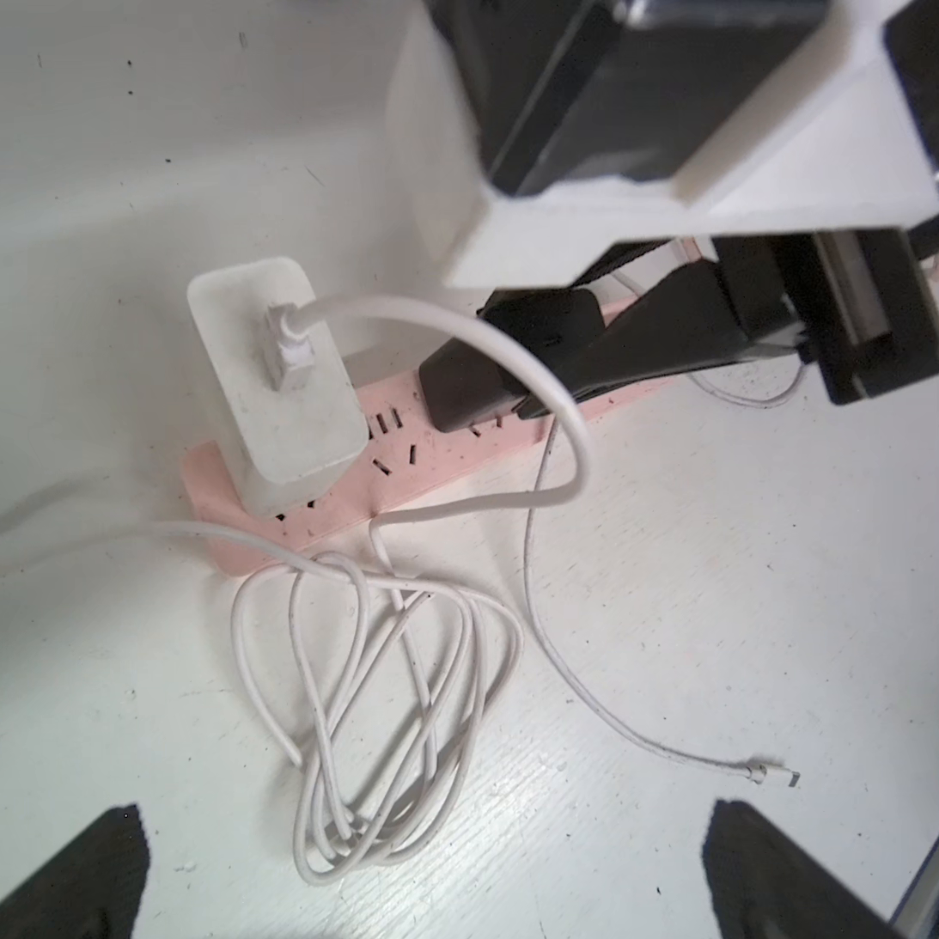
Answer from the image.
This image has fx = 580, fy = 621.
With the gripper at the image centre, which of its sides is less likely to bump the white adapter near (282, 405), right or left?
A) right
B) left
A) right
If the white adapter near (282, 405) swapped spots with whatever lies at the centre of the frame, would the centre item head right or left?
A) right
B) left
B) left
